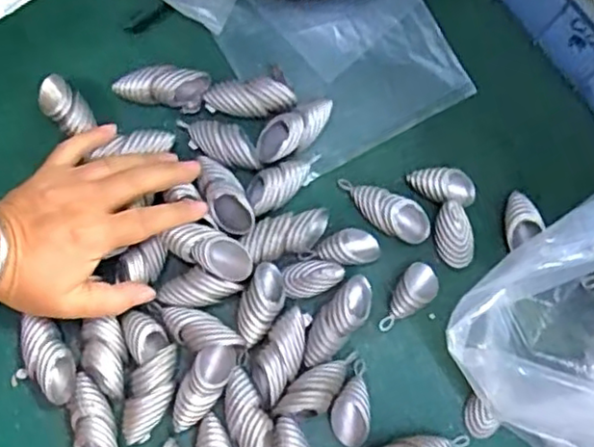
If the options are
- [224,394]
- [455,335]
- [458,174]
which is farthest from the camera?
[458,174]

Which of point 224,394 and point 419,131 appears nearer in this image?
point 224,394

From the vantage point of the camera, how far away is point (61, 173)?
1.355 ft

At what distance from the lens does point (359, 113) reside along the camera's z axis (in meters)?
0.494

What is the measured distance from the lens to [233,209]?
0.438 meters

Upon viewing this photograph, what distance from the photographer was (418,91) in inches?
19.53

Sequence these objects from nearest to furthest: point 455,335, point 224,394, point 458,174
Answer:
point 455,335, point 224,394, point 458,174

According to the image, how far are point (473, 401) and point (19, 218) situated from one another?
1.041ft

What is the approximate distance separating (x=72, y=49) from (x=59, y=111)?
6.2cm

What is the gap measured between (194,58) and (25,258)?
0.199 meters

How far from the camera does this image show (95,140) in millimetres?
435

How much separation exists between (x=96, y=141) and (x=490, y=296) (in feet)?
0.883

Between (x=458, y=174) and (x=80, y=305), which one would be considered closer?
(x=80, y=305)

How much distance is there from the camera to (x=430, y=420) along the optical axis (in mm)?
438

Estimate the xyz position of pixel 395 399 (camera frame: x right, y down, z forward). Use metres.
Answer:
(0.066, 0.118, 0.438)

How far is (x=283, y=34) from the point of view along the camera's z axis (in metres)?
0.501

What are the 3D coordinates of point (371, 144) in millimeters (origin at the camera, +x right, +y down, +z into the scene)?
(54, -58, 489)

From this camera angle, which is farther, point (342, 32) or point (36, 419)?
point (342, 32)

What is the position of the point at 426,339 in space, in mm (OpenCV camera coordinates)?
(89, 80, 453)

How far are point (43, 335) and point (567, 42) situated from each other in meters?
0.414

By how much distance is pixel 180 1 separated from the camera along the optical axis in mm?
489

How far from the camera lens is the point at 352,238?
45.5 centimetres

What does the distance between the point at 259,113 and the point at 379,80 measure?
9.6cm
